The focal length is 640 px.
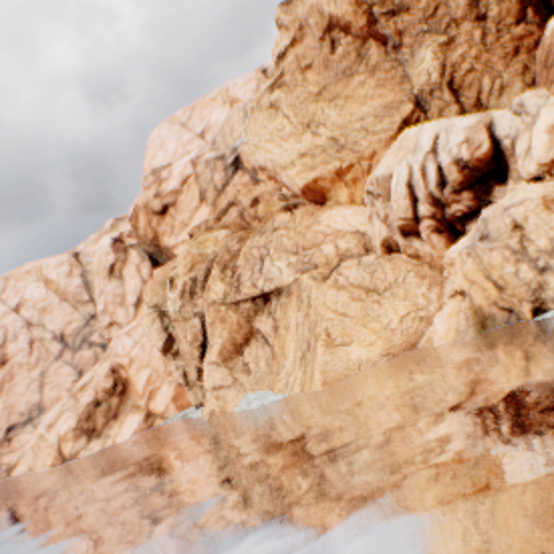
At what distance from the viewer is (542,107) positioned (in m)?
38.8

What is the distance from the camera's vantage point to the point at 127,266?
266 ft

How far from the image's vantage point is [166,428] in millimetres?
59137

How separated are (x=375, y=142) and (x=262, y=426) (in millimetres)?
25321

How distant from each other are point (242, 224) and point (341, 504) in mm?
48926

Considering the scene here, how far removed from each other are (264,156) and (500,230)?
28.2 meters

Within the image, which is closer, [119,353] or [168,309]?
[168,309]

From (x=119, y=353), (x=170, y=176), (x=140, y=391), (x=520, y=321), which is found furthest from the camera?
(x=170, y=176)

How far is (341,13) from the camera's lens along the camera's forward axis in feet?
169

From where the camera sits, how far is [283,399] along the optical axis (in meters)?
45.7

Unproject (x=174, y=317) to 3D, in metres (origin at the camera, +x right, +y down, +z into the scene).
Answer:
(-9.37, 3.99, 58.82)

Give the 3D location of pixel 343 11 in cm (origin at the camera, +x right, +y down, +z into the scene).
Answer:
(472, -1842, 5117)

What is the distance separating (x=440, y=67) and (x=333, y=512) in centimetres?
3793

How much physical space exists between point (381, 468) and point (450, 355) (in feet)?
52.6

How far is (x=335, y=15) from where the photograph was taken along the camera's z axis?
52104 mm

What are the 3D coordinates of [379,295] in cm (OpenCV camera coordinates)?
(744, 164, 4767)

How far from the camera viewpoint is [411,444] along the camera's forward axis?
2244cm

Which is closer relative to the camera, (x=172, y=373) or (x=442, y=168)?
(x=442, y=168)

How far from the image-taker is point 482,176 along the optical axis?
4543cm

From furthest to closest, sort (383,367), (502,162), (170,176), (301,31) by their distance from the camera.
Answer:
1. (170,176)
2. (301,31)
3. (502,162)
4. (383,367)

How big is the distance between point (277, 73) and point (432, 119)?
49.3 feet

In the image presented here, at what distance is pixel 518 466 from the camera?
1659cm

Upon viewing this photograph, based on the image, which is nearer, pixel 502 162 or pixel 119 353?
pixel 502 162
